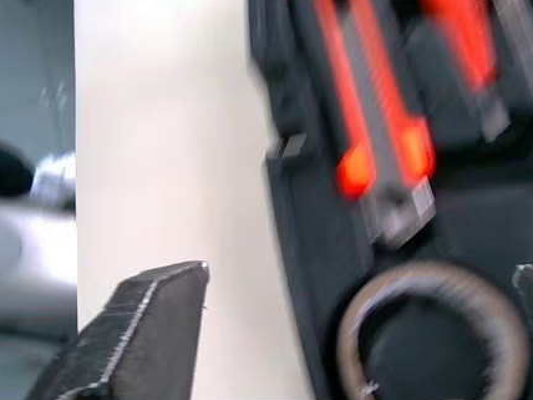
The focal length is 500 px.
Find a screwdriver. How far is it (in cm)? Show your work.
Position in the image: (351, 42)
Endpoints: (327, 113), (414, 89)
Apparent size = √((414 − 327)² + (113 − 89)²) = 90 px
Physical size ≈ 3.2 cm
Depth = focal length × physical size ÷ apparent size = 500 × 3.2 ÷ 90 = 17.8 cm
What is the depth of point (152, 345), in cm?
6.9
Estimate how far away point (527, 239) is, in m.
0.152
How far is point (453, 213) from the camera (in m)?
0.158
